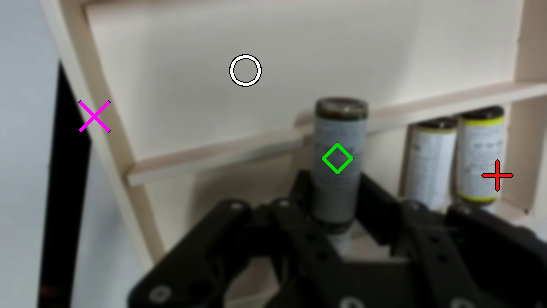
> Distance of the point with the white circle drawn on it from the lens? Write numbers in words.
Seventeen centimetres
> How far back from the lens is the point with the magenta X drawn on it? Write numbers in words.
Fourteen centimetres
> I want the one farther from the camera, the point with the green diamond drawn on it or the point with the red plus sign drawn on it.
The point with the red plus sign drawn on it
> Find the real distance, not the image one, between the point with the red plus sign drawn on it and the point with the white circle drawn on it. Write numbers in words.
Seventeen centimetres
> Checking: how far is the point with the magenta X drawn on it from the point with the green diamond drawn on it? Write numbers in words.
Eleven centimetres
